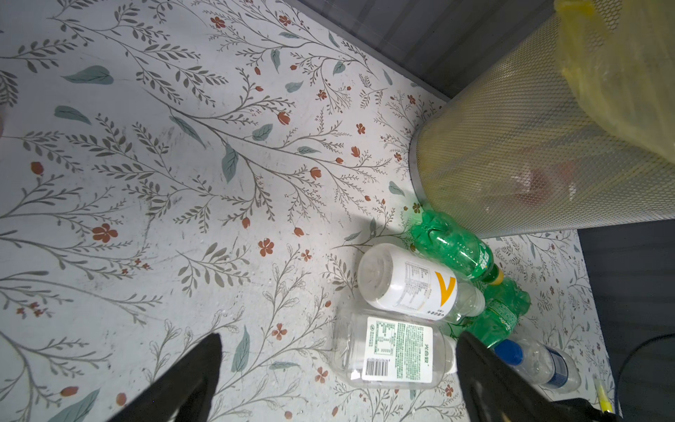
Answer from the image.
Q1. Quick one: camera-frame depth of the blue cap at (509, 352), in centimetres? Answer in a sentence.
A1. The distance between the camera and the blue cap at (509, 352) comes out to 33.5 centimetres.

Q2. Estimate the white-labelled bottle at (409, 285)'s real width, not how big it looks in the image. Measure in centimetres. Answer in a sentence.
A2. The span of the white-labelled bottle at (409, 285) from edge to edge is 6.1 centimetres.

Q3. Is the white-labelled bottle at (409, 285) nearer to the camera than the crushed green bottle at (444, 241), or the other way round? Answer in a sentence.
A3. In the depth comparison of the crushed green bottle at (444, 241) and the white-labelled bottle at (409, 285), the closer one is the white-labelled bottle.

